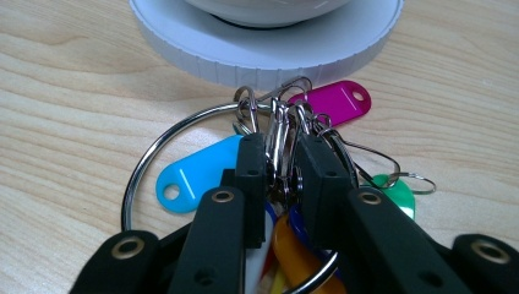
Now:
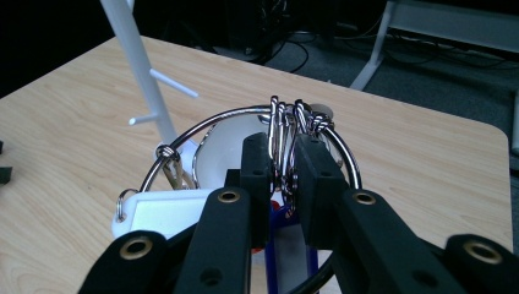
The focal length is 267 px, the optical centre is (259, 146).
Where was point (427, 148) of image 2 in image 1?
out of view
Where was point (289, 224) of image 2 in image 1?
moved
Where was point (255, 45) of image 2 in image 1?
out of view
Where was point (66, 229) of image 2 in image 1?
out of view
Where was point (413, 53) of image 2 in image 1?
out of view
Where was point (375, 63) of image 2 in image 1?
out of view
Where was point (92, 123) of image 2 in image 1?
out of view
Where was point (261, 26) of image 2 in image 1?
out of view
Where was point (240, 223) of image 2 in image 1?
on the gripper
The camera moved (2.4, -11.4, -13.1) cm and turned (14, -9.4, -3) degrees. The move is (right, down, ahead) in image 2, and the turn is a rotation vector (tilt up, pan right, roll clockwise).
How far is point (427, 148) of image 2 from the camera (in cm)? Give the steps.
Same point in image 1: out of view, so can't triangulate
Estimated depth ≈ 35.4 cm
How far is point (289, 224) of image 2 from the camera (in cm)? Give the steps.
Same point in image 1: it moved, so can't triangulate
Estimated depth ≈ 10.3 cm
